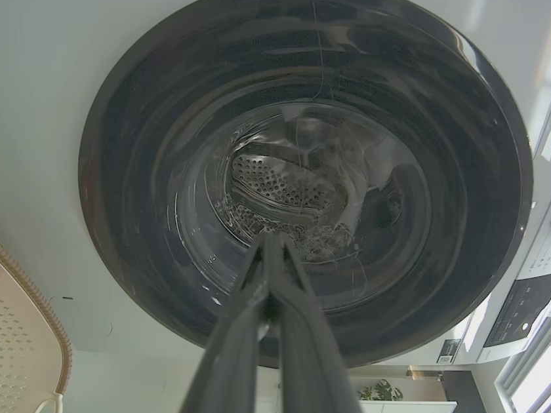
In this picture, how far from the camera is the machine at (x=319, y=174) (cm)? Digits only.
38.0
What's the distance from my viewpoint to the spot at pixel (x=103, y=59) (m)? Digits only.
0.306
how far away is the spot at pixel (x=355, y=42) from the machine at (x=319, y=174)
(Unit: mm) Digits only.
144
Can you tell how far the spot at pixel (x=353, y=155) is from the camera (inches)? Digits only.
13.9
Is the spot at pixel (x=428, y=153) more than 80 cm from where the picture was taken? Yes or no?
no
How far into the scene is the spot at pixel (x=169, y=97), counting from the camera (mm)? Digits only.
302
